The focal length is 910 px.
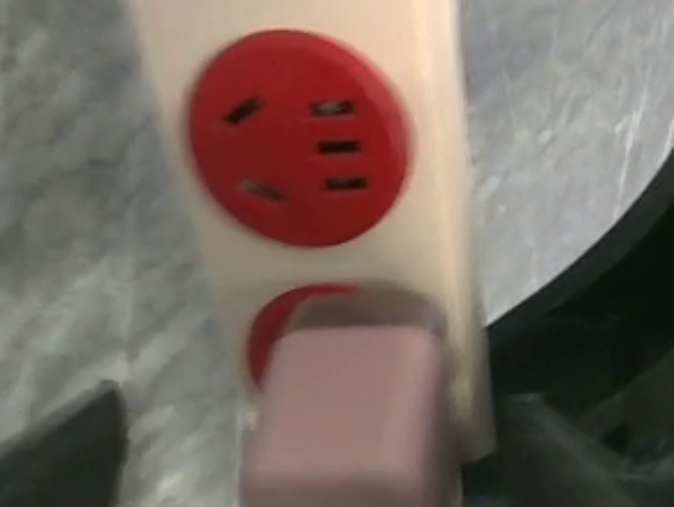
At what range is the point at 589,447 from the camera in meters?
0.116

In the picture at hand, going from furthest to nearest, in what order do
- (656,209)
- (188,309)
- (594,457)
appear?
(188,309) > (656,209) > (594,457)

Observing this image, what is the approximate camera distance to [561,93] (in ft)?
1.147

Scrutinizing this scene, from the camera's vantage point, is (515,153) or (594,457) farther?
(515,153)

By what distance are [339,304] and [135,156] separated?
0.250 ft

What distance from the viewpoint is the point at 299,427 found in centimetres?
12.3

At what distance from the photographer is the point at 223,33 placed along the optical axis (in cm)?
13.6

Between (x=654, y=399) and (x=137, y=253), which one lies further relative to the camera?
(x=137, y=253)

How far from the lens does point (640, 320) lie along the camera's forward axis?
0.185 m

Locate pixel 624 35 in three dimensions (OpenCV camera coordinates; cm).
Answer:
(12.0, -9.0, 38.0)

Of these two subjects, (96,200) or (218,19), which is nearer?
(218,19)

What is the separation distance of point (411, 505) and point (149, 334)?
11.8 cm

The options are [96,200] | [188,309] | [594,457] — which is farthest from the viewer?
[188,309]

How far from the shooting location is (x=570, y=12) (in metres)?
0.342

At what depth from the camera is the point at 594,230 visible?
0.400 metres

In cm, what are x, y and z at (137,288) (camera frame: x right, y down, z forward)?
(-4.7, 0.8, 21.4)

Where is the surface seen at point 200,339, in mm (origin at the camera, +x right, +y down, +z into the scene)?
(-35, 22, 233)

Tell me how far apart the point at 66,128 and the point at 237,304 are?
59mm

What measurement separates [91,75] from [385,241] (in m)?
0.082

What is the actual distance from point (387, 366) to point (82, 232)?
0.094 metres

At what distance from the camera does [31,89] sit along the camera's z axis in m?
0.183

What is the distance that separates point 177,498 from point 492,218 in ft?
0.511

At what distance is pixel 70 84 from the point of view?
190 mm
